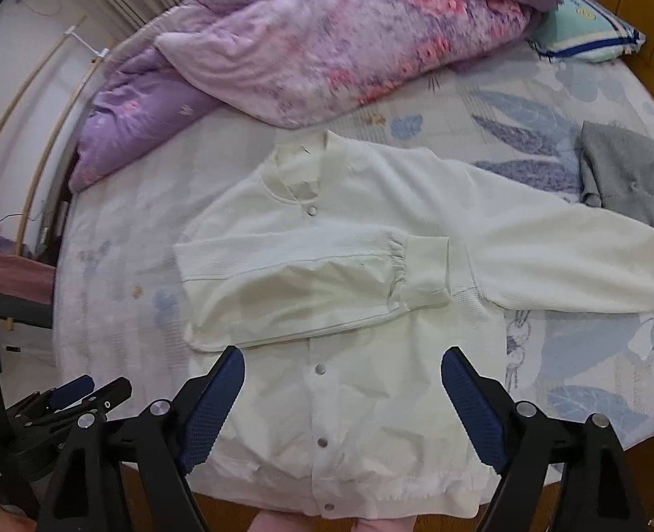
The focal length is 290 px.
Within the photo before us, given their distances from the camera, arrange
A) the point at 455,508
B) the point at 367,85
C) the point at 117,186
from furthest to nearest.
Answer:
1. the point at 117,186
2. the point at 367,85
3. the point at 455,508

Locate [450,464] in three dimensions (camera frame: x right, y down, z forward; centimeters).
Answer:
(16.7, 27.3, 30.5)

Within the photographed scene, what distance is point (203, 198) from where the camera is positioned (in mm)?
579

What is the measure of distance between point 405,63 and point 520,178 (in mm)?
297

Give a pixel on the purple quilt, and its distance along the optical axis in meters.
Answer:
(322, 48), 0.476 meters

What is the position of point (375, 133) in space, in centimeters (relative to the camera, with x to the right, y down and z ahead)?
(8.8, -24.8, 49.6)

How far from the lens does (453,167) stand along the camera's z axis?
408 millimetres

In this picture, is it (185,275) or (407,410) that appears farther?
(185,275)

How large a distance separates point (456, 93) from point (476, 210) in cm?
28.1

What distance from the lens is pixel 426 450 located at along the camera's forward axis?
31.4cm

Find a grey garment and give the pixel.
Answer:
(633, 179)

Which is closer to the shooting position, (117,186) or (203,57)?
(203,57)

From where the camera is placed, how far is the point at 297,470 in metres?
0.357

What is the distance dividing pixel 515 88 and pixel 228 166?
644 millimetres

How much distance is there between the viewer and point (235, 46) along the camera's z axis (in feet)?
1.703

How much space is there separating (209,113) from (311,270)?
56.4cm

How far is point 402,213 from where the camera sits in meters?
0.414

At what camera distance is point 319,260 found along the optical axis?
441 mm

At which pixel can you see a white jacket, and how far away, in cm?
(350, 391), 39.0 cm

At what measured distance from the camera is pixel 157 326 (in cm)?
54.0

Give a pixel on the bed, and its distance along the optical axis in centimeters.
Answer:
(575, 391), 29.2 centimeters
